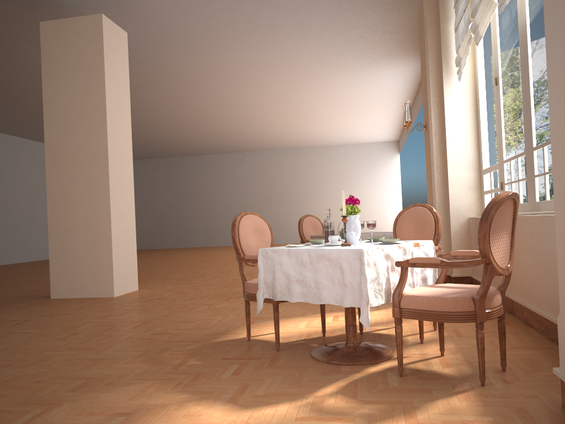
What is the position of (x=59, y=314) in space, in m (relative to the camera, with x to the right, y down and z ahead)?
(-2.31, 1.00, 5.06)

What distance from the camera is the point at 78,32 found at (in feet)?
20.7

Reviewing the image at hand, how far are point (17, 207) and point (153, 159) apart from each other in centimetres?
719

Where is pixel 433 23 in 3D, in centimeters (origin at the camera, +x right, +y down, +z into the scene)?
(178, -229, 576)

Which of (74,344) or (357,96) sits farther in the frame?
(357,96)

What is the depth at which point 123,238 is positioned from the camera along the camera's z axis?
21.3ft

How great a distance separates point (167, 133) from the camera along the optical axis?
16139 mm

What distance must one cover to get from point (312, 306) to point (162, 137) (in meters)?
13.3

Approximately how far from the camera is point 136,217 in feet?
71.7

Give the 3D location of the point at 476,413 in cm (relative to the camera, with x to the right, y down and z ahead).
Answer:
(81, 81, 203)

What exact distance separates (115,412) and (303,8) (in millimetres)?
6502

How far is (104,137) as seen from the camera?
623cm

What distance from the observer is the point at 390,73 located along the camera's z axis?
1065 centimetres

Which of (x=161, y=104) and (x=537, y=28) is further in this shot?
(x=161, y=104)

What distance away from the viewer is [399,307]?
2528 mm

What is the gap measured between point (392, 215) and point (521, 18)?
16.3 meters

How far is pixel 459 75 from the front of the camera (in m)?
5.37

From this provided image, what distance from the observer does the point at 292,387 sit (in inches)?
96.5

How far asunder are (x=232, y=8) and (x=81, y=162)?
3.10 meters

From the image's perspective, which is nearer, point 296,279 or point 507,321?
point 296,279

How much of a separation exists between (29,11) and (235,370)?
21.4ft

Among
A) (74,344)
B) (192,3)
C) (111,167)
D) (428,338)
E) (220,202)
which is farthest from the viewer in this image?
(220,202)

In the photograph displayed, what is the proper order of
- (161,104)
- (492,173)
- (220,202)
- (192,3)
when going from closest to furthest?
(492,173) → (192,3) → (161,104) → (220,202)
